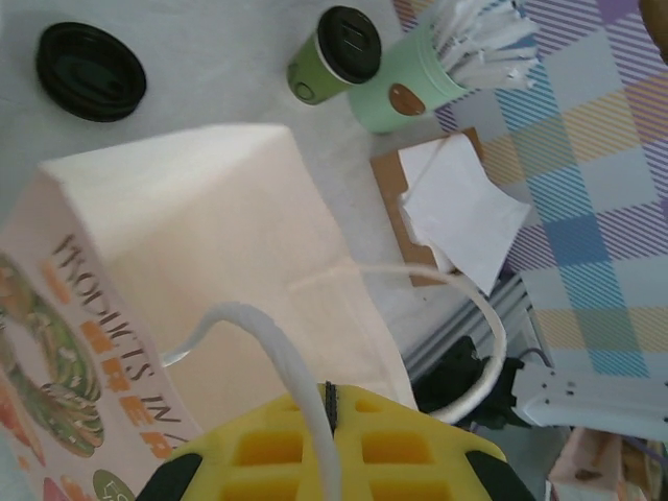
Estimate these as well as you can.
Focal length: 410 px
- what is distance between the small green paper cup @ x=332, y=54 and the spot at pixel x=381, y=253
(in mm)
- 276 mm.
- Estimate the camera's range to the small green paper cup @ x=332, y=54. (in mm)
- 448 mm.
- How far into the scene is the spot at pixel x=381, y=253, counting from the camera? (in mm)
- 600 mm.
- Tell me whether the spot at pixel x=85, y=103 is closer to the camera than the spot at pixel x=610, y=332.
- Yes.
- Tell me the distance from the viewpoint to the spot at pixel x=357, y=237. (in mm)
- 577 mm.
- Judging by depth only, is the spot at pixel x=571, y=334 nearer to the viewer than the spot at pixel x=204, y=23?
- No.
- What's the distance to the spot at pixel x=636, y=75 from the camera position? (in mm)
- 565 mm.
